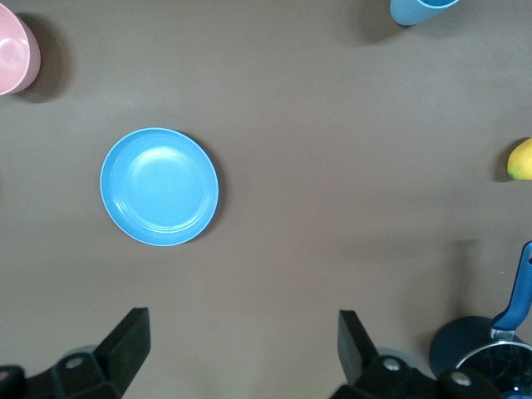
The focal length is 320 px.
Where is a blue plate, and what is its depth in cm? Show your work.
Position in the image: (160, 187)
Opposite edges: (100, 187), (219, 187)
Size in the image = 219 - 100 = 119 px
True size ≈ 20.1 cm
Depth = focal length * true size / size in the image = 320 * 20.1 / 119 = 54.1 cm
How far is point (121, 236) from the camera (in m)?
0.58
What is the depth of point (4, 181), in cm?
56.2
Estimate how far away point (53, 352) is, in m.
0.63
